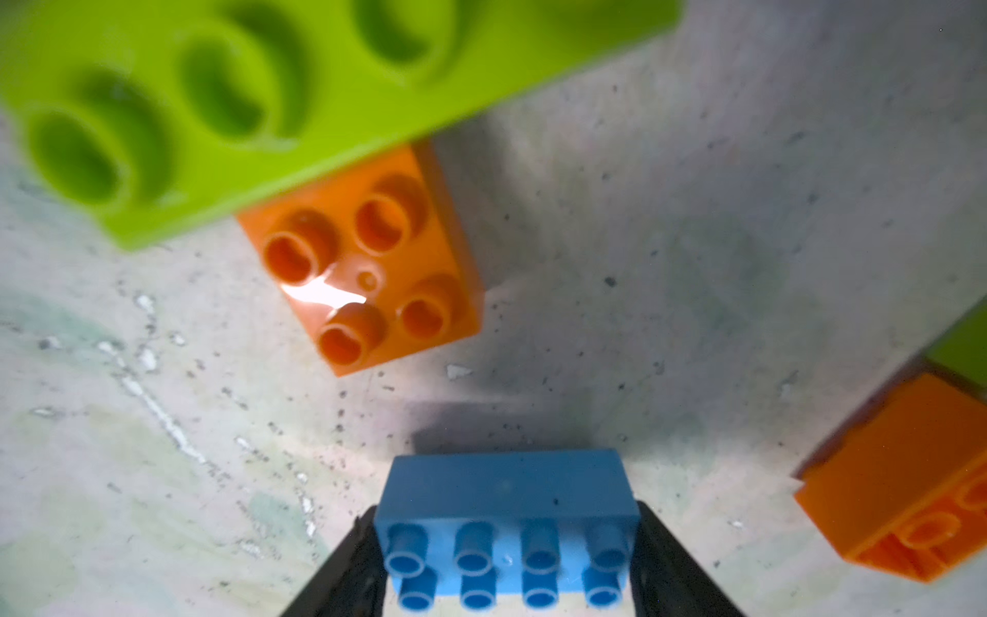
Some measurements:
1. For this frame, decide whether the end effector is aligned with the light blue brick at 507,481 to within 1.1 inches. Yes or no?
Yes.
